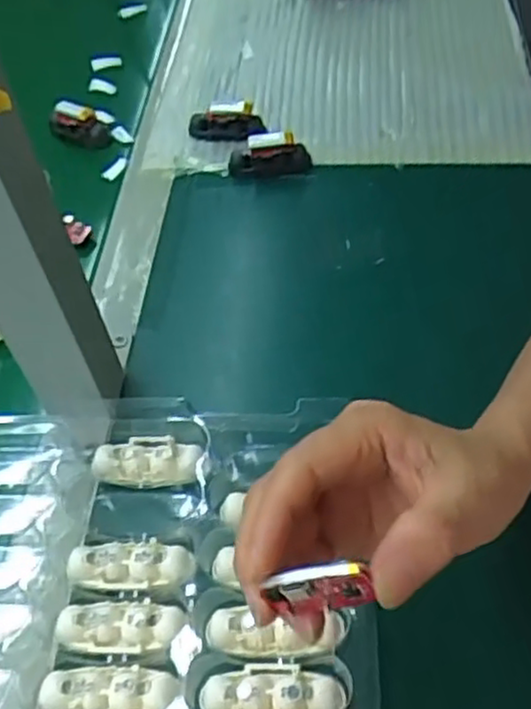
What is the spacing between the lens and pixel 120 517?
0.404 meters

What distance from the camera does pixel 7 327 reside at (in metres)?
0.383

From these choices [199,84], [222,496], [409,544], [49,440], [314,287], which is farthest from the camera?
[199,84]

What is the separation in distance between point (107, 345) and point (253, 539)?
0.724 ft

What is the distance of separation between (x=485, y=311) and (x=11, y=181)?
0.368 metres

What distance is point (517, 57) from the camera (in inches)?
25.78

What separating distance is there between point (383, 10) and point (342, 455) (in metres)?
0.654

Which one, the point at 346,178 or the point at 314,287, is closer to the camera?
the point at 314,287

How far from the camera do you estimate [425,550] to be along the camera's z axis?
0.697ft

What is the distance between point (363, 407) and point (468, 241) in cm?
32.5

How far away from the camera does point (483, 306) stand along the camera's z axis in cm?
55.2

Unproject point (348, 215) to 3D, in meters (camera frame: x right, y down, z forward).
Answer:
(0.063, -0.104, 0.543)

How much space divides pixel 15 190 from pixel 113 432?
5.61 inches

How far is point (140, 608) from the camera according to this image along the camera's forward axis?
0.335 m

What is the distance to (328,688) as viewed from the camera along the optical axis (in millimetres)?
303

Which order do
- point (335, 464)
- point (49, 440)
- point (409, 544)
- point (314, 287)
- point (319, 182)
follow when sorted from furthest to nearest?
point (319, 182) > point (314, 287) > point (49, 440) > point (335, 464) > point (409, 544)

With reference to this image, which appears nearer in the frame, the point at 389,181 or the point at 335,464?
the point at 335,464

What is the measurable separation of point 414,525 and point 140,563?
7.19 inches

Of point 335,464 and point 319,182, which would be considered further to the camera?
point 319,182

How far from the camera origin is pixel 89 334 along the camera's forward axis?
402 millimetres

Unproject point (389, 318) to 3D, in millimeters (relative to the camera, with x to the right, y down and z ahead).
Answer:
(93, -27, 531)

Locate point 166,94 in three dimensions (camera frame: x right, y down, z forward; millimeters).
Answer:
(-100, -262, 755)

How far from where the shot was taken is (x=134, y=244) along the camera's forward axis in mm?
541
